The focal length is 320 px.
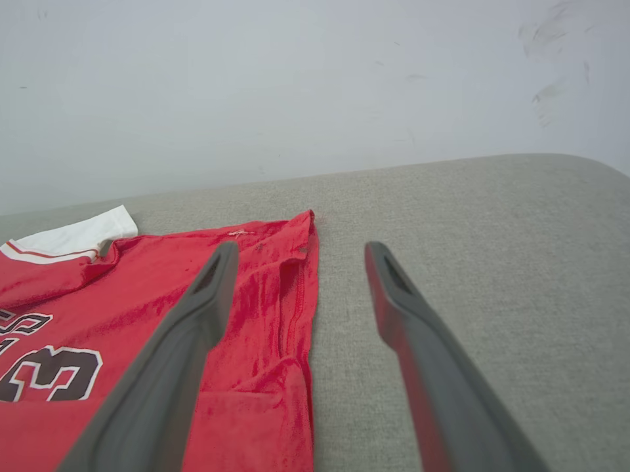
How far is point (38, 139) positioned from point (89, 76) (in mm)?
187

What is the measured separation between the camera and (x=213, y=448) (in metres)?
0.17

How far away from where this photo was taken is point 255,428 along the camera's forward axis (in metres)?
0.17

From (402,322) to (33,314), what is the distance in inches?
13.15

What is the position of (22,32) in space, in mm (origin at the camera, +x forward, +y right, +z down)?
(457, -465, -325)

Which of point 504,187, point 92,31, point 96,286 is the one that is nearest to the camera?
point 96,286

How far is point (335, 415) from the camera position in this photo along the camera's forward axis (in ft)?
0.60

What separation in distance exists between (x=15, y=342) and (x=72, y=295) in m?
0.06

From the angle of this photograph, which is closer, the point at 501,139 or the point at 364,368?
the point at 364,368

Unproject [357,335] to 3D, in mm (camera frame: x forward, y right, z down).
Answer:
(220, 29, 68)

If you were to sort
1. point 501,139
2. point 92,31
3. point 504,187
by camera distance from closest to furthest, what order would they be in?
1. point 504,187
2. point 92,31
3. point 501,139

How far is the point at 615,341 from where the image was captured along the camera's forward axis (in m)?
0.20

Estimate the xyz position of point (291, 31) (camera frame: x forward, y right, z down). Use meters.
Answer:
(0.462, -0.035, -0.302)

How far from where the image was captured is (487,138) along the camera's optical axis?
21.77 inches

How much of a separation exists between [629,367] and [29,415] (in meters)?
0.38

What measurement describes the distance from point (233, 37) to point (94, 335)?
44.3 centimetres

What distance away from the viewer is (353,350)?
212mm

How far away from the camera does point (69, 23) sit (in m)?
0.45

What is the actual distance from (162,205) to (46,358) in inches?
9.32

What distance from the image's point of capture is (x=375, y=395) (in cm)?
18.9

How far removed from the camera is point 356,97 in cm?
51.6

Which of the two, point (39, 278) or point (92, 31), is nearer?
point (39, 278)

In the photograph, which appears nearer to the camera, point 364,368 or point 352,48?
point 364,368
